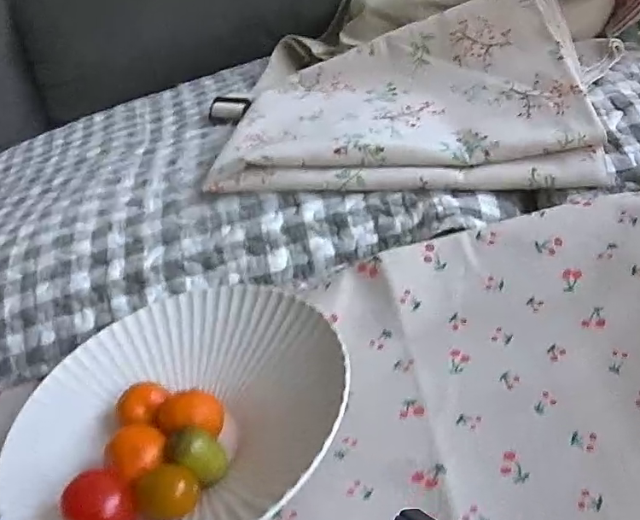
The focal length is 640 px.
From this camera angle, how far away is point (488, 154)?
0.43 m

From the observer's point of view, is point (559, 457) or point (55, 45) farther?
point (55, 45)

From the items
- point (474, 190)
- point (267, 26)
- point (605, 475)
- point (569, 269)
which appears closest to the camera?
point (605, 475)

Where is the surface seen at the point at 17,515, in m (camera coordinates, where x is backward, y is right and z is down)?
(-0.293, -0.160, 0.134)

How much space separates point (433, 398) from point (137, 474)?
16.1cm

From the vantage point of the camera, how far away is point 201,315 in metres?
0.41

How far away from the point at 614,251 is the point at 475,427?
144 millimetres

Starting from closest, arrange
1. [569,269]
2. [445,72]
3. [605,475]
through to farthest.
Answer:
[605,475], [569,269], [445,72]

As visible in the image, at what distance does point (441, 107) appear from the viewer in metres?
0.51

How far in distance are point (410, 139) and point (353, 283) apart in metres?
0.12

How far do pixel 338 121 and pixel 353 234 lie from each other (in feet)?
0.41

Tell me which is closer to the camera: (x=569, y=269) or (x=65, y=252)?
(x=569, y=269)

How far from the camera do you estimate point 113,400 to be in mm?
379

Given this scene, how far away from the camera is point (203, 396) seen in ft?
1.11

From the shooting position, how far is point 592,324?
1.083 feet

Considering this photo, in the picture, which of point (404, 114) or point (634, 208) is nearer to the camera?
point (634, 208)

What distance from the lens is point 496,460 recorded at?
28.8cm

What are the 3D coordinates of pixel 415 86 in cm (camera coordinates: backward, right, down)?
(-54.4, 8.6, -15.2)

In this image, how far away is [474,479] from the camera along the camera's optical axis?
0.931 feet

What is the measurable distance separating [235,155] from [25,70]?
0.60 metres

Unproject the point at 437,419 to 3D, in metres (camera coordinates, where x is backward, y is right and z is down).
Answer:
(-0.321, 0.063, 0.080)

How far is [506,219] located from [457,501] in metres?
0.20

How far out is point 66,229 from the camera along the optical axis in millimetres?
510
